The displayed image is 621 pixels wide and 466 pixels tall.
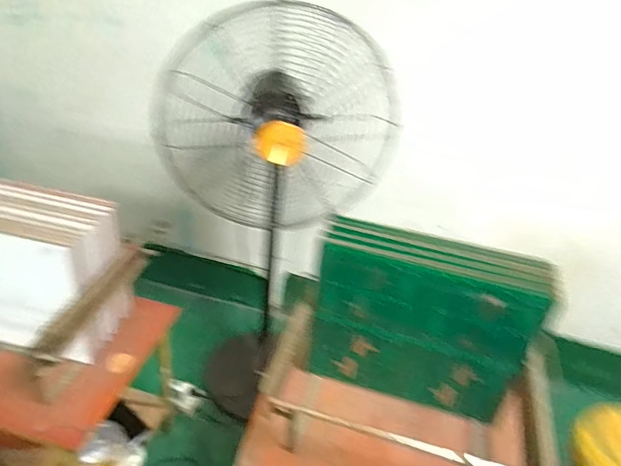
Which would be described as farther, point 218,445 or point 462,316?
point 218,445

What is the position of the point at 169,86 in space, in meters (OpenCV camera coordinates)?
(-0.302, -0.312, 1.020)

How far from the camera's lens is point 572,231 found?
198.8 cm

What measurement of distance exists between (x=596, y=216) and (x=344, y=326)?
135.6 cm

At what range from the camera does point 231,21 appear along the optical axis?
97.0cm

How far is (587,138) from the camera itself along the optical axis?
197.0cm

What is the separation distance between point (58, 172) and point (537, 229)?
2117 mm

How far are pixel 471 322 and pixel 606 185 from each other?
4.224 ft

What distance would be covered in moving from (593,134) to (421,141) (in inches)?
25.90

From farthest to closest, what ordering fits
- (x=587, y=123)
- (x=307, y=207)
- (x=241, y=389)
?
(x=587, y=123) > (x=241, y=389) > (x=307, y=207)

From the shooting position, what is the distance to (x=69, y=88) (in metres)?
1.971

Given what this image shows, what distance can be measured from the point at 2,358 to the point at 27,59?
132.9cm

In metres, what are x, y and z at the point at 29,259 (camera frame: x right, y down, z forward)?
(-0.645, 0.060, 1.084)

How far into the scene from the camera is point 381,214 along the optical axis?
194.0cm

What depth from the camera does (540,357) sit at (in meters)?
1.025

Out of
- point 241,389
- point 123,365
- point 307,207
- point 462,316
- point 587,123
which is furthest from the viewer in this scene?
point 587,123

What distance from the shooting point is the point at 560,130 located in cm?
201.3

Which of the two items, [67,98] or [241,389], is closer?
[241,389]

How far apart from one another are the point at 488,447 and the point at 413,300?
37.3 centimetres

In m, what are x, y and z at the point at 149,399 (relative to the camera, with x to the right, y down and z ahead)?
(-0.489, 0.506, 1.454)

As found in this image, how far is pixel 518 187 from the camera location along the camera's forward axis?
2072 millimetres

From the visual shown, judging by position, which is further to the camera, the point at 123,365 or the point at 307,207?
the point at 307,207

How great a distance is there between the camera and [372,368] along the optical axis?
1.134 meters
